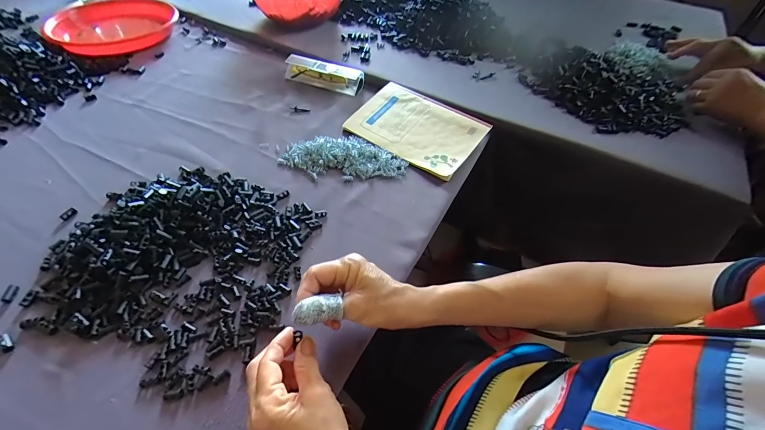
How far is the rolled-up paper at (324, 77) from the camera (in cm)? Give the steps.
Edges: (284, 61), (364, 81)
Actual span ≈ 15.8 cm
Span in the image = √((364 − 284)² + (81 − 61)²) = 82 px
Focal length ≈ 340 px
Depth = focal length × actual span ÷ span in the image = 340 × 15.8 ÷ 82 = 65.5 cm
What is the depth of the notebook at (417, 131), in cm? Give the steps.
Edges: (365, 103), (470, 154)
Actual span ≈ 19.5 cm
Span in the image = √((470 − 365)² + (154 − 103)²) = 117 px
Depth = focal length × actual span ÷ span in the image = 340 × 19.5 ÷ 117 = 56.7 cm
